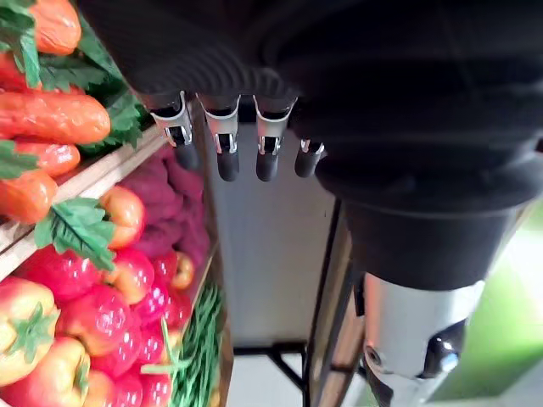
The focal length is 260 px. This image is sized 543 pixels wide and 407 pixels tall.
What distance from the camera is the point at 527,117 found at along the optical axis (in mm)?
46

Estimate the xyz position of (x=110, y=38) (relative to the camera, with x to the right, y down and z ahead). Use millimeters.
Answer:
(-43, -44, 65)

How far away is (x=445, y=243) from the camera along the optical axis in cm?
6.3

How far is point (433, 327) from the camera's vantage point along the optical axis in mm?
86

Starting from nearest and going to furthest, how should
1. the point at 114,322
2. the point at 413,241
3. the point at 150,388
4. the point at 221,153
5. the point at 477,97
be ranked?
the point at 477,97
the point at 413,241
the point at 221,153
the point at 114,322
the point at 150,388

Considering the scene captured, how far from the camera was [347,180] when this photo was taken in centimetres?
6.3

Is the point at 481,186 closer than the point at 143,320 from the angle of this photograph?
Yes

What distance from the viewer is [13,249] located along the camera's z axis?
167mm

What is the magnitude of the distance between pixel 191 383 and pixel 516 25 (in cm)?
63.2

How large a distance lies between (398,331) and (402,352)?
0.050 ft

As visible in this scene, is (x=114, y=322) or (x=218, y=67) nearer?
(x=218, y=67)

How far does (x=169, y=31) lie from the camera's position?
60 mm

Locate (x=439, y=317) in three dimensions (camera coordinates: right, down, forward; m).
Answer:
(0.051, 0.034, 0.082)

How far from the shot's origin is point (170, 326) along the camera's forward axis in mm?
387

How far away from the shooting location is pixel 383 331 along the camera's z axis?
9.4cm

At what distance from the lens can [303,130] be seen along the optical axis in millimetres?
67

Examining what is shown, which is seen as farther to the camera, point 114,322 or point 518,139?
point 114,322

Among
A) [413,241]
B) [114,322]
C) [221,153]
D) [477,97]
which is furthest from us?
[114,322]

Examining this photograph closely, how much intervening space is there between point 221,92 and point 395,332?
10.0cm

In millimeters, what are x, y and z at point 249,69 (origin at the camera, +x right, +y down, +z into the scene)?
(-8, -38, 68)

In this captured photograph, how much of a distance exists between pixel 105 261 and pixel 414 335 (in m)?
0.226

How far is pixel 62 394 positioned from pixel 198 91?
0.261 meters

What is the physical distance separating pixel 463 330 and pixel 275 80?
103 mm
